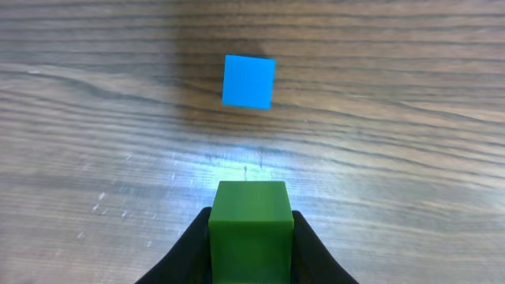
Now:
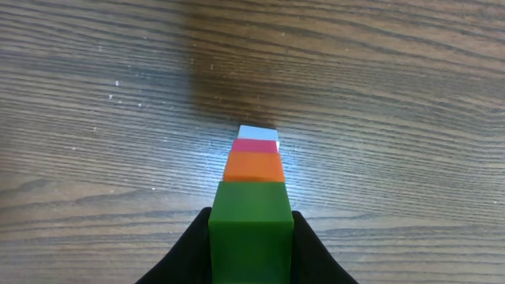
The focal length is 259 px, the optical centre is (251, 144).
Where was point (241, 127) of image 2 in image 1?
hidden
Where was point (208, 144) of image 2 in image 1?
hidden
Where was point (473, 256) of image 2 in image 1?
out of view
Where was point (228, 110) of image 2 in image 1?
hidden
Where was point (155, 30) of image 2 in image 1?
[137, 150]
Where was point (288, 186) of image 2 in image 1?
hidden
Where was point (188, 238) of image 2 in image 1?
on the gripper
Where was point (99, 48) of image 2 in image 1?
[85, 166]
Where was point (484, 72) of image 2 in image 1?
[441, 179]
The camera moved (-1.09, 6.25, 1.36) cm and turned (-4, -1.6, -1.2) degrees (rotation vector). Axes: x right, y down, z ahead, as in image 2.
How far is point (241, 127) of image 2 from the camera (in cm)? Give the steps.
Same point in image 1: hidden, so can't triangulate
Estimated depth ~ 17.8 cm
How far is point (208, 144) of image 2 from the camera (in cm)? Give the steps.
Same point in image 1: hidden, so can't triangulate
Estimated depth ~ 18.6 cm
